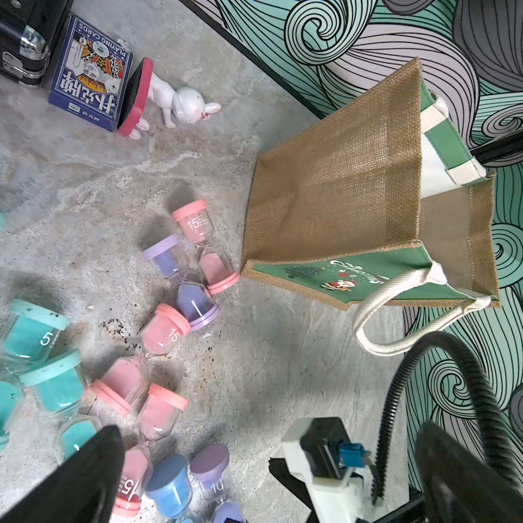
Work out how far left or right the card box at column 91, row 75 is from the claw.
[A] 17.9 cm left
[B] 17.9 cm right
A
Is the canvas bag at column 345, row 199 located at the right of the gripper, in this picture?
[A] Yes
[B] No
A
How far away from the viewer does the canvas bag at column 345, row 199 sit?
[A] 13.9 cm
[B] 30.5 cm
B
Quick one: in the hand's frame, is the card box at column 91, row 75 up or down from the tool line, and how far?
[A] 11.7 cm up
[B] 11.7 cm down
A
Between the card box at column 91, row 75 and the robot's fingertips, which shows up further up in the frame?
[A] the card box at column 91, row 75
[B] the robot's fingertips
A
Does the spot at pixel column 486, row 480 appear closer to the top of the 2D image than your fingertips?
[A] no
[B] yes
A
